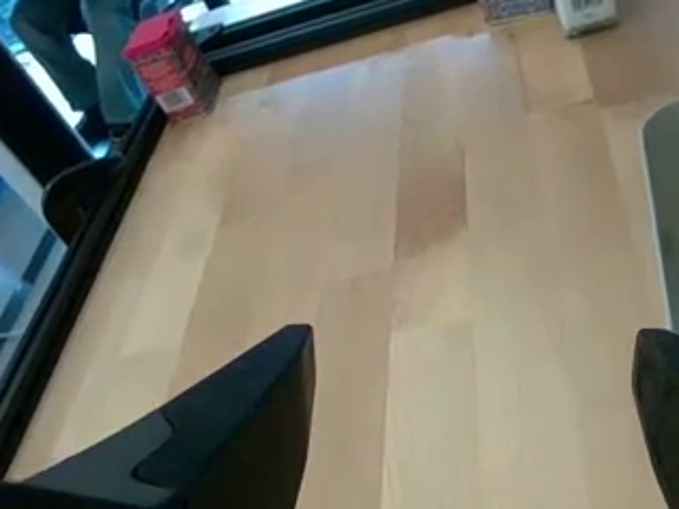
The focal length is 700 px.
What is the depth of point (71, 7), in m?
2.373
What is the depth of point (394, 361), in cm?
37.3
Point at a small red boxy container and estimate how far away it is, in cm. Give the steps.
Pixel: (164, 59)
Opposite edges: (144, 22), (199, 114)
Size in pixels = sqrt((199 - 144)**2 + (114 - 22)**2) = 107 px
Physical size ~ 9.4 cm
Depth = focal length * physical size / size in pixels = 700 * 9.4 / 107 = 61.5 cm
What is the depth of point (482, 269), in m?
0.397
